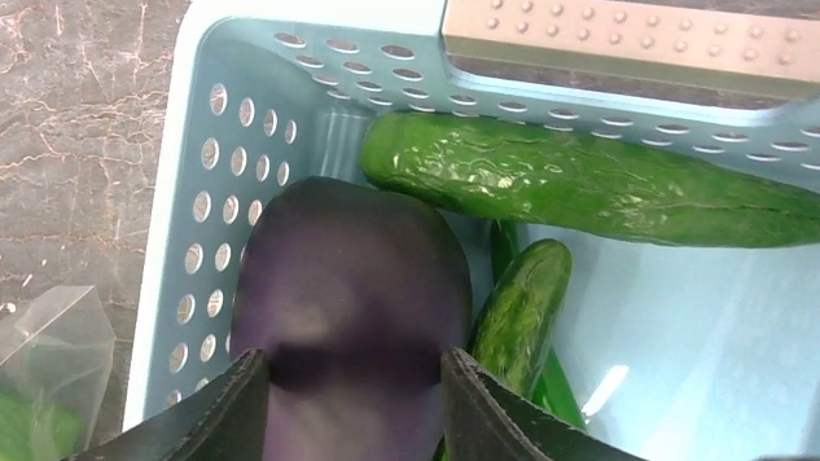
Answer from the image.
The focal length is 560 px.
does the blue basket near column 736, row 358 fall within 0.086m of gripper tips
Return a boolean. False
